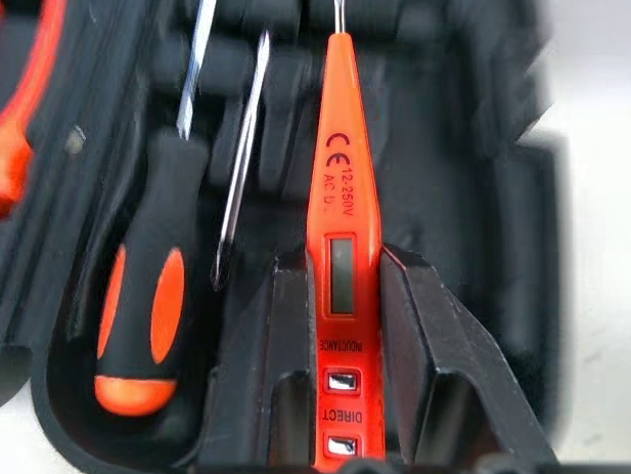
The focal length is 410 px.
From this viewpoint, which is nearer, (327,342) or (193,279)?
(327,342)

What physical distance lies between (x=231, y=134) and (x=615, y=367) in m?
0.147

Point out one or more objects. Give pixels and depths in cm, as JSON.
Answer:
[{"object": "slim orange tester screwdriver", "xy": [339, 246], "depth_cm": 9.3}]

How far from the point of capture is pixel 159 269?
0.112 m

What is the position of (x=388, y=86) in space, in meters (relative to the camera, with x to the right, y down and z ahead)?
(0.027, -0.056, 0.149)

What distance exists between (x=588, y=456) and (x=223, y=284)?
123 mm

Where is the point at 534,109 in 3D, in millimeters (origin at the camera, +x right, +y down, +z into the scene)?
(72, -42, 132)

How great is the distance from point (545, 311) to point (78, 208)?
0.133 m

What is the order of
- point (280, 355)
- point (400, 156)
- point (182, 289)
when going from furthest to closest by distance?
point (400, 156)
point (182, 289)
point (280, 355)

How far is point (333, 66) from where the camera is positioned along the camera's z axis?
0.355ft

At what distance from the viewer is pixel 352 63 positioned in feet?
0.356

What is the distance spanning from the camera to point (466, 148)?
139 millimetres

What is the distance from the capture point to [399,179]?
0.457 feet

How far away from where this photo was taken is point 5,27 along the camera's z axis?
0.451 feet

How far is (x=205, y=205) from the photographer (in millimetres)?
129

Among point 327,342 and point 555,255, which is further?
point 555,255

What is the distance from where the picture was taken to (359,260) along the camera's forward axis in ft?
0.301
